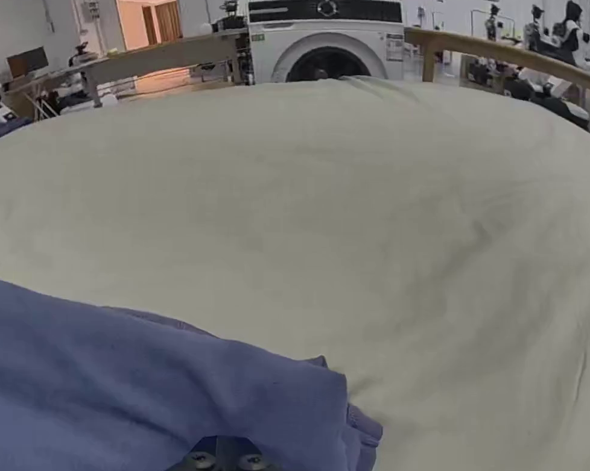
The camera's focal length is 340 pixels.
Taking depth into account, the spot at pixel column 370, row 96 and the spot at pixel column 294, row 400 are 654 mm apart.
The spot at pixel column 502, row 187 appears at a camera distance of 310 mm.
Straight-line distance, the spot at pixel column 308, row 264 to the spot at pixel column 502, row 187: 236 mm.
Between the spot at pixel column 294, row 400 and the spot at pixel column 370, row 96, the one that lies farther from the camera is the spot at pixel column 370, row 96.
In camera coordinates, the spot at pixel column 308, row 264 has a depth of 208 mm.
The spot at pixel column 333, row 67 sits deeper in the scene than the spot at pixel column 487, row 389, by 1141 mm.
